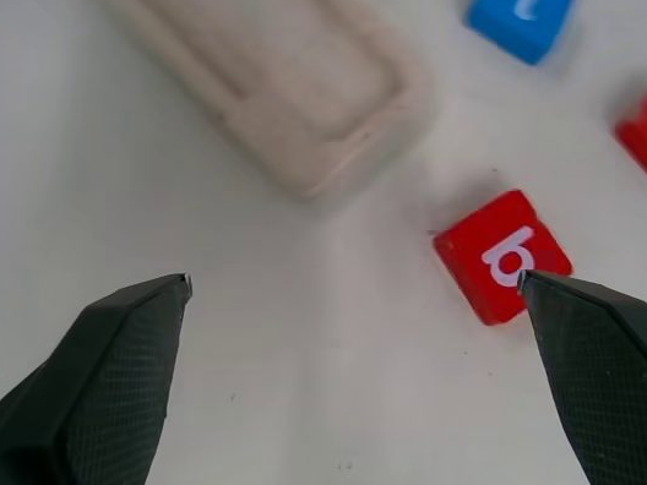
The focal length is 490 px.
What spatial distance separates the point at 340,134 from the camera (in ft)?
0.548

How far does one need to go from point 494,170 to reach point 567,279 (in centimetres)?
8.7

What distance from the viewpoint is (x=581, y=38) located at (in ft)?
0.617

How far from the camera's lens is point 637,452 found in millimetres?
67

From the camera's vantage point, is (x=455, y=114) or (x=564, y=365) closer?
(x=564, y=365)

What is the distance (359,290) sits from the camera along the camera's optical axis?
0.532 ft

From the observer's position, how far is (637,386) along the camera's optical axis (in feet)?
0.213

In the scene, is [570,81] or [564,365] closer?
[564,365]

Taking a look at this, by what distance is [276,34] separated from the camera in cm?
17.0

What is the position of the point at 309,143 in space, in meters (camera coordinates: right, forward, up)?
(-0.005, 0.165, 0.033)

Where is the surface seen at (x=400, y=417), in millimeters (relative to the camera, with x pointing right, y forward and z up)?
(25, 157, -57)

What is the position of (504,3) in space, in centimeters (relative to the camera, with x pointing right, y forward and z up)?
(6.3, 16.8, 8.4)

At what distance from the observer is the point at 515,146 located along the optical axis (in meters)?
0.176

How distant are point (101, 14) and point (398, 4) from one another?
0.106 metres

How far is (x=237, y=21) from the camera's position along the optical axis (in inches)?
6.69

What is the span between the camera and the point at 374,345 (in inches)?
6.30

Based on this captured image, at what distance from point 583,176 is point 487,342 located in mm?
72

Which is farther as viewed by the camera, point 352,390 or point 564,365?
point 352,390

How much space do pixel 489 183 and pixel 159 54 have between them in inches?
4.86

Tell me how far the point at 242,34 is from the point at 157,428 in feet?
0.440

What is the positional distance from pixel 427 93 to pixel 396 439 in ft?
0.395
